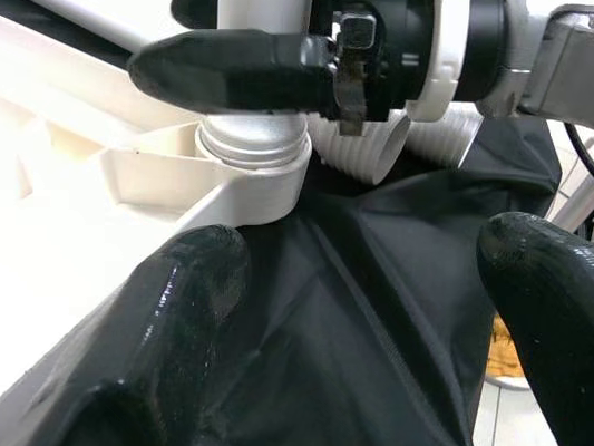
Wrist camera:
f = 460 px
Can you tell if the point at (537, 34) is more than 310 mm away from the camera? (Y/N)
Answer: N
Can you tell if the point at (593, 264) is more than 50 mm away from the camera? (Y/N)
Answer: Y
Can you tell if the point at (592, 389) is more than 100 mm away from the camera? (Y/N)
Answer: N
Can you tell if the point at (12, 139) is more than 490 mm away from the camera? (Y/N)
Answer: N
Can you tell if the point at (464, 330) is more than 80 mm away from the camera? (Y/N)
Answer: Y
Can you tell if the point at (455, 280) is more than 130 mm away from the camera? (Y/N)
Answer: Y
